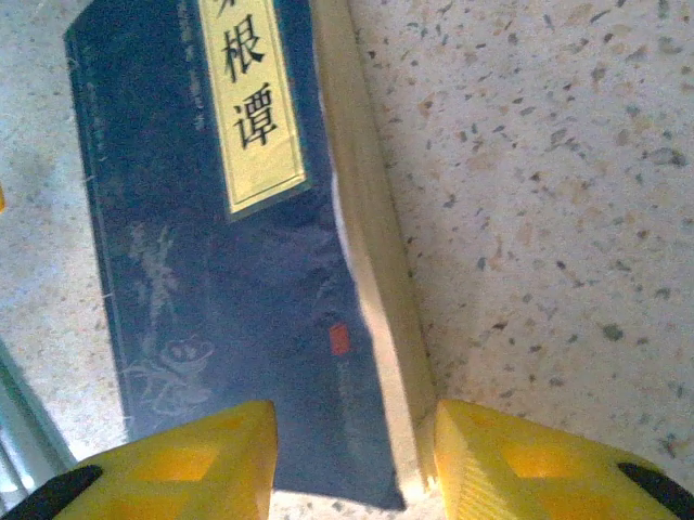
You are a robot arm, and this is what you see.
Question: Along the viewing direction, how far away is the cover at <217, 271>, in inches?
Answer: Estimated at 5.1 inches.

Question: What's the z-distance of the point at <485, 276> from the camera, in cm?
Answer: I'd say 10.2 centimeters.

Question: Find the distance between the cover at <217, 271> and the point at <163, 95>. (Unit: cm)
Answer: The distance is about 6.6 centimeters.

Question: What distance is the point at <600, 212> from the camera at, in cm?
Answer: Somewhere near 8.9 centimeters.

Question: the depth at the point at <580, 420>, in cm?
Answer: Looks like 9.2 centimeters.

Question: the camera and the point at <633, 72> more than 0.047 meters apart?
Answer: Yes

